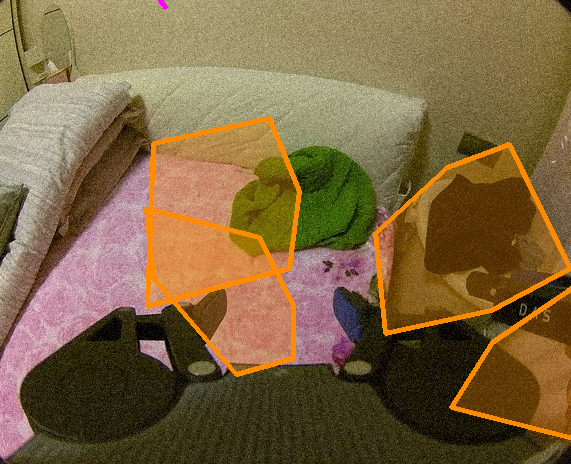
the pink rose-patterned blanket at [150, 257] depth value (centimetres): 57.6
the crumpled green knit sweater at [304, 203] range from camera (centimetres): 61.7
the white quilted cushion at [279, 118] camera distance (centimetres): 64.9
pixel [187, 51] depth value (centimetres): 71.0
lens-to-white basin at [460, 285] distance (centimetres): 50.2
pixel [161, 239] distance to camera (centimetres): 60.8
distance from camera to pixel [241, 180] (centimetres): 73.0
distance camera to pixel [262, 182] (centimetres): 63.9
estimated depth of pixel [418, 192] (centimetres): 86.1
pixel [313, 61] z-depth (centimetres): 65.1
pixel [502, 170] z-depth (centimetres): 66.8
